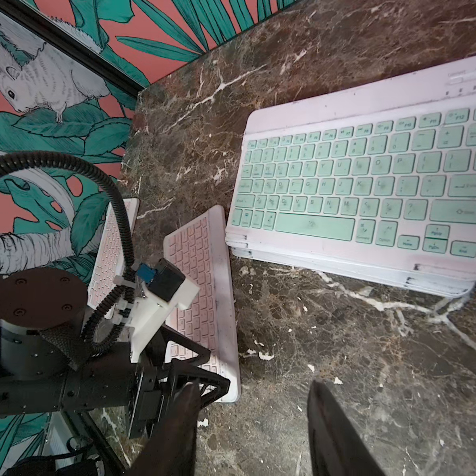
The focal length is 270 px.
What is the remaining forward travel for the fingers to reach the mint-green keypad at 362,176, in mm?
Something like 167 millimeters.

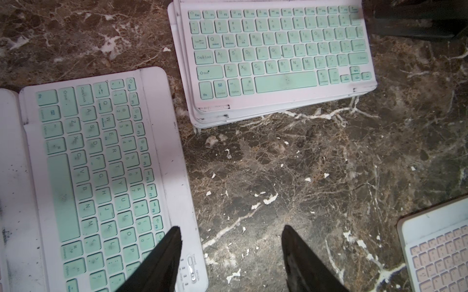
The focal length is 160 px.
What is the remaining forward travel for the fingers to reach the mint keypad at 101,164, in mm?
Something like 85 millimeters.

